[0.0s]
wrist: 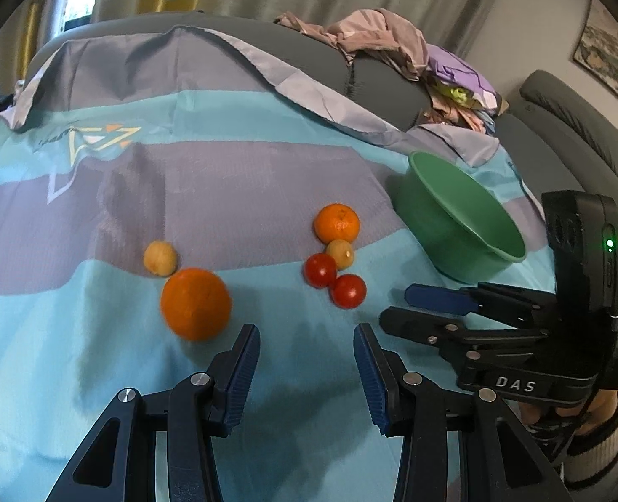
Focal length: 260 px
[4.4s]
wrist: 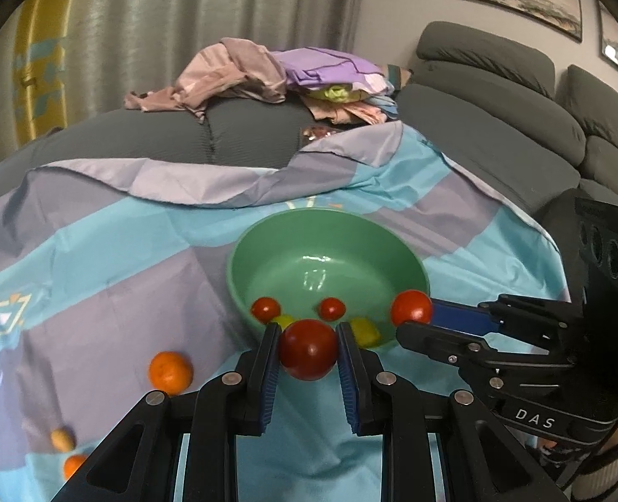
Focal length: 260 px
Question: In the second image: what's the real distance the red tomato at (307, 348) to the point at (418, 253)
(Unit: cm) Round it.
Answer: 37 centimetres

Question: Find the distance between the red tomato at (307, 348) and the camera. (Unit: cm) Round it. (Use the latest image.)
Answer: 10 centimetres

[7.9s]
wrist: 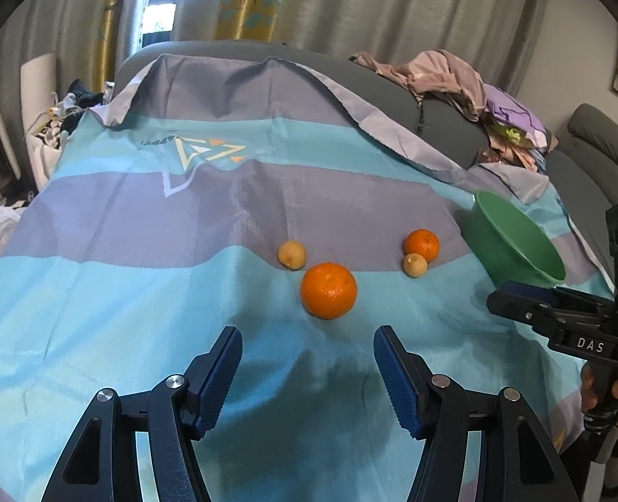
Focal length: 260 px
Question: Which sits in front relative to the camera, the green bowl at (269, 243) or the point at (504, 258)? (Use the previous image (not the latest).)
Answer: The green bowl at (269, 243)

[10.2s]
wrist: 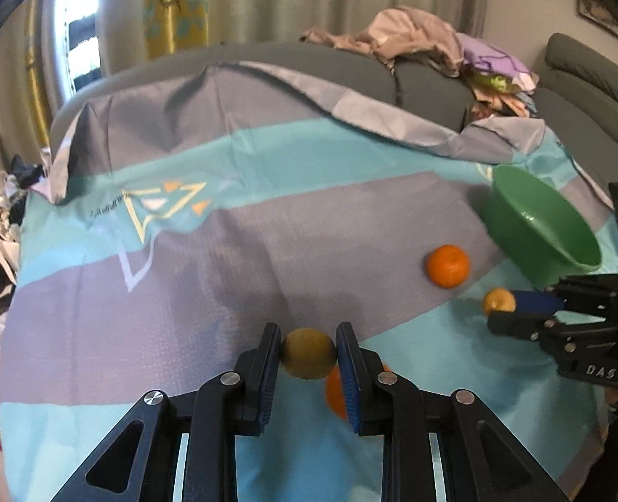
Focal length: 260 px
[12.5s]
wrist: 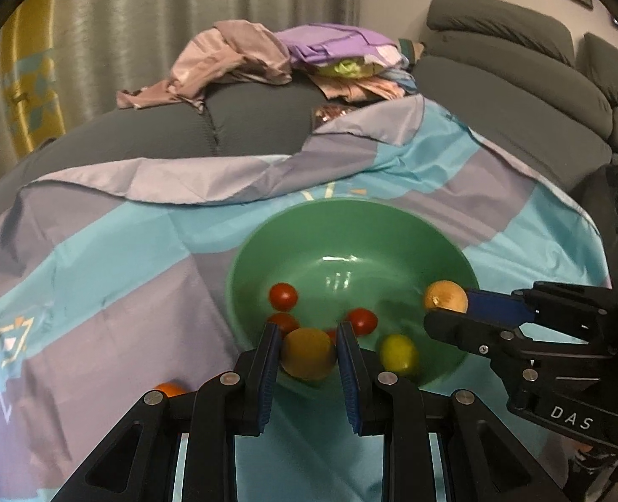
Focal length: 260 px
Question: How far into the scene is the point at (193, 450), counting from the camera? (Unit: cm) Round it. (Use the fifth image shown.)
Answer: 4 centimetres

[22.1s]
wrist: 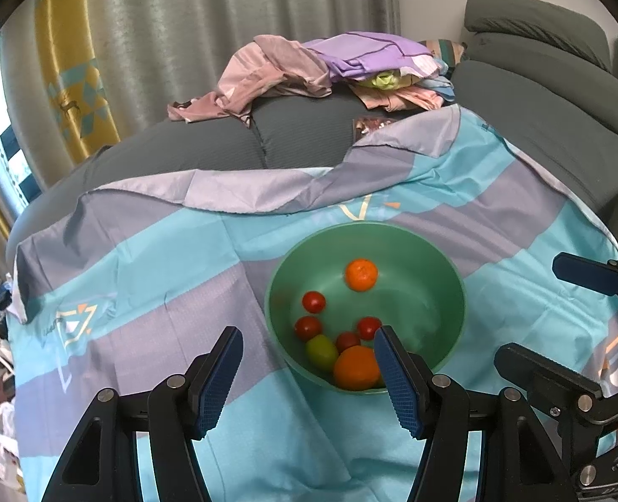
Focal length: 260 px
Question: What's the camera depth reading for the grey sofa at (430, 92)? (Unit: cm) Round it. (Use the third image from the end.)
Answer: 50 centimetres

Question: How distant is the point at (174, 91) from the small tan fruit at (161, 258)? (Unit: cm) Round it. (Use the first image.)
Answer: 40 centimetres

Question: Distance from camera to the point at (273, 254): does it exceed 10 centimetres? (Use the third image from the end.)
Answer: Yes

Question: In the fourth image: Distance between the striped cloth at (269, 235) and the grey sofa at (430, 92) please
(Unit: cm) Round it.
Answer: 57 centimetres

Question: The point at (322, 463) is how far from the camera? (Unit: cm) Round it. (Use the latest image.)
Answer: 17 centimetres

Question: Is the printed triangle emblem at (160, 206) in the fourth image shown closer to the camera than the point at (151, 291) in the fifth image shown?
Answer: No

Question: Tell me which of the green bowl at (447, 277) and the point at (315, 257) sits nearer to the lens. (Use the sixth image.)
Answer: The green bowl at (447, 277)

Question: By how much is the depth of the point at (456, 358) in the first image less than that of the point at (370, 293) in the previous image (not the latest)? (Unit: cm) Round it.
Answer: 16 centimetres

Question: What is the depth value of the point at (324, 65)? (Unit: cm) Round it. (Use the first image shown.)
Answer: 48 centimetres

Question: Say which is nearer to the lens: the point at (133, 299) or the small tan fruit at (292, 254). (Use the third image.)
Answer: The point at (133, 299)

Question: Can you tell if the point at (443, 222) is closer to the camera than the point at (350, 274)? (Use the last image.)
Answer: No

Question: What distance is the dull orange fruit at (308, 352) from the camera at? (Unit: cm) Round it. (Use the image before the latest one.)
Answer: 11 centimetres

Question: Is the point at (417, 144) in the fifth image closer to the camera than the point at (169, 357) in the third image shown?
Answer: No

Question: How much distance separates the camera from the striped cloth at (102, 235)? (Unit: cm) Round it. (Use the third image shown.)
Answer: 21 centimetres

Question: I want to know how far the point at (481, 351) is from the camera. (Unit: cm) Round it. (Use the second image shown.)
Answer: 10 centimetres

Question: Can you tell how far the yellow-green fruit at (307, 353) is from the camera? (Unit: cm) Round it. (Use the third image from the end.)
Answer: 11 centimetres

